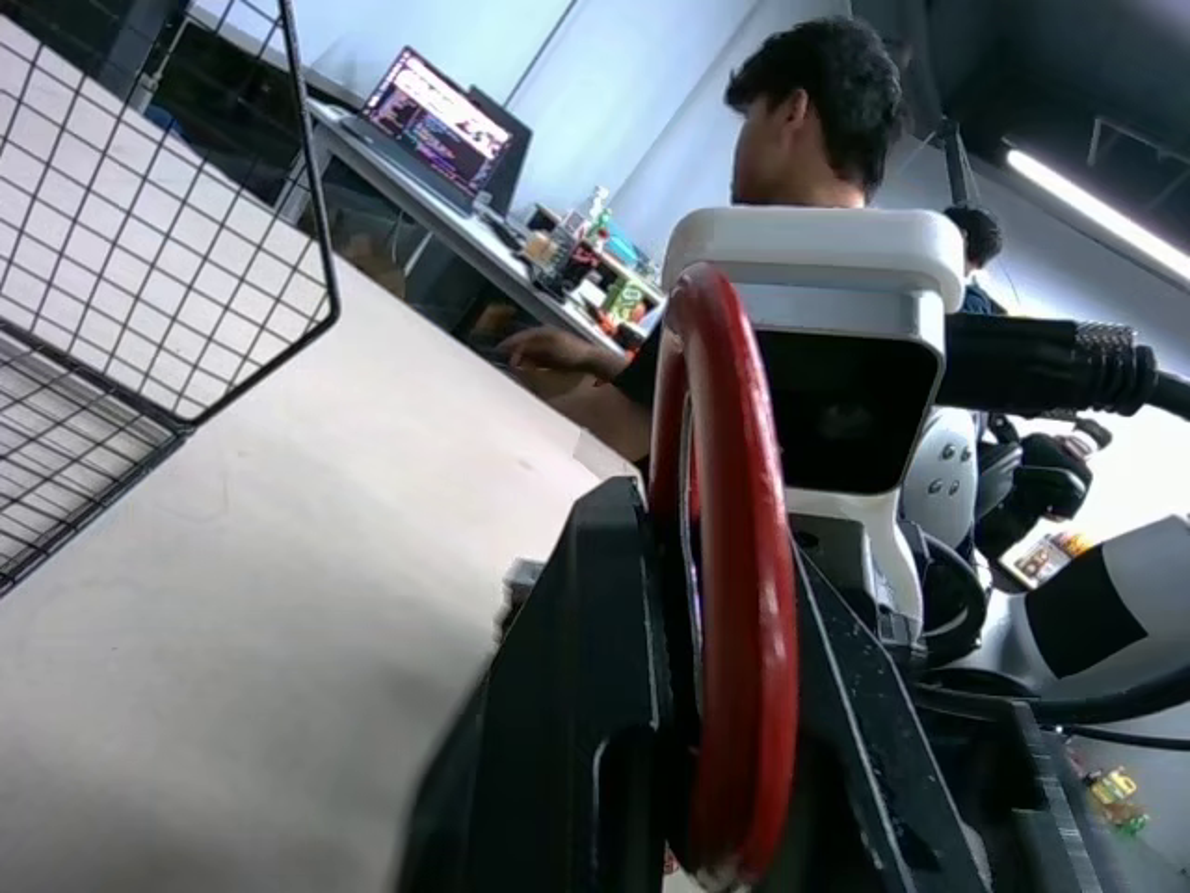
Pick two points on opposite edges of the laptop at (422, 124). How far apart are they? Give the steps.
True size ≈ 30.8 cm
Endpoints: (377, 88), (490, 178)
Apparent size = sqrt((490 - 377)^2 + (178 - 88)^2) = 144 px
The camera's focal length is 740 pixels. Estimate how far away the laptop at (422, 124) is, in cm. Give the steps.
Distance = focal length * true size / apparent size = 740 * 30.8 / 144 = 158.3 cm
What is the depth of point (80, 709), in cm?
16.1
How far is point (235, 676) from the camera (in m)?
0.194
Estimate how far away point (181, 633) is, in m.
0.194
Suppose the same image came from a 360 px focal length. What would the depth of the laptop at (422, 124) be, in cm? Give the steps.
Distance = focal length * true size / apparent size = 360 * 30.8 / 144 = 77.0 cm
